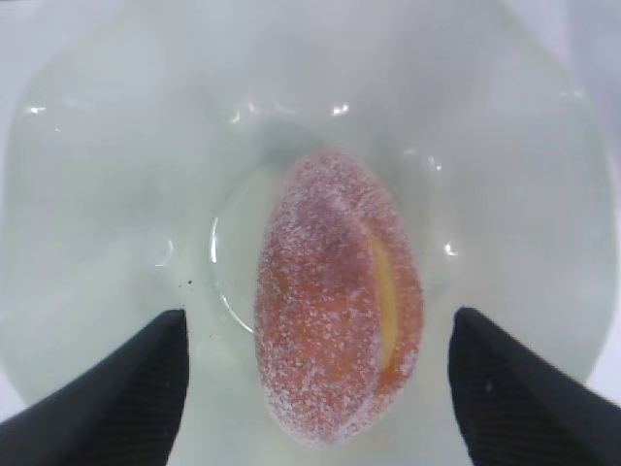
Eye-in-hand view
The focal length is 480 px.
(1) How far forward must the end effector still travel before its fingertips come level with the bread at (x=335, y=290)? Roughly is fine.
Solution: 4 cm
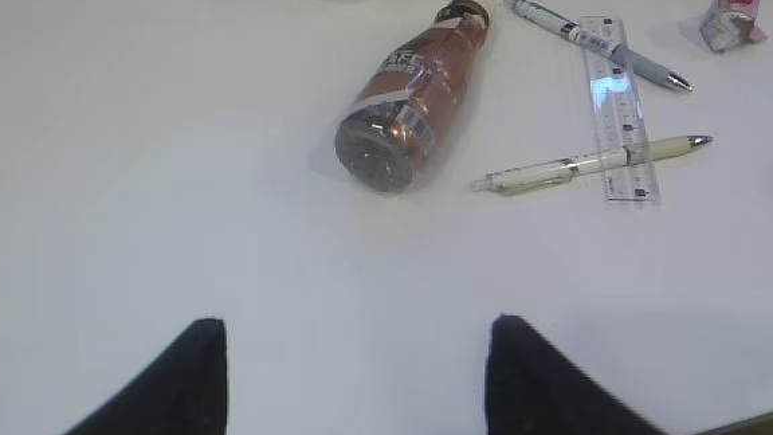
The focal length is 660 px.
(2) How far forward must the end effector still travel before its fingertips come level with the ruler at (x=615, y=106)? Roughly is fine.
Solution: 32 cm
